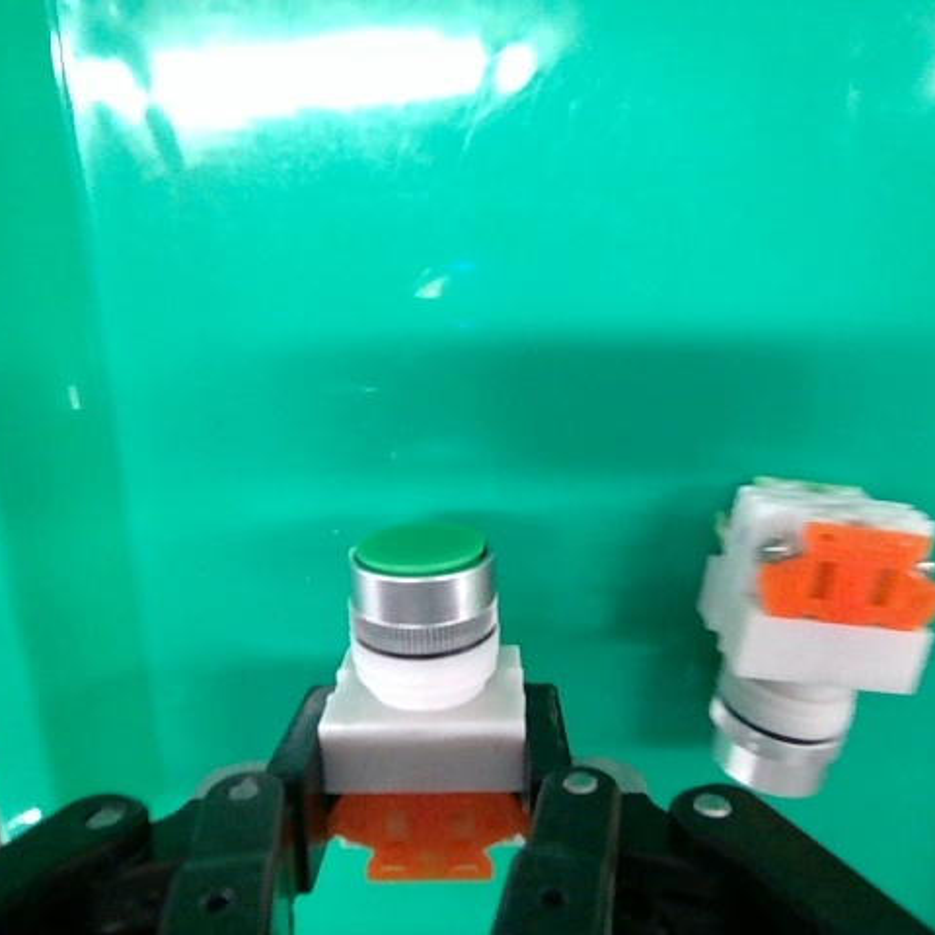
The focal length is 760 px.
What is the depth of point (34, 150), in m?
0.141
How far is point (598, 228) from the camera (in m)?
0.151
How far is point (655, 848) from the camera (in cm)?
10.9
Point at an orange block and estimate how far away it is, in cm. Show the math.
Pixel: (854, 573)
Opposite edges: (851, 622), (861, 527)
Size in the image = sqrt((861 - 851)**2 + (622 - 527)**2) = 96 px
Actual size ~ 1.9 cm
Distance from the camera = focal length * actual size / size in the image = 760 * 1.9 / 96 = 15.0 cm
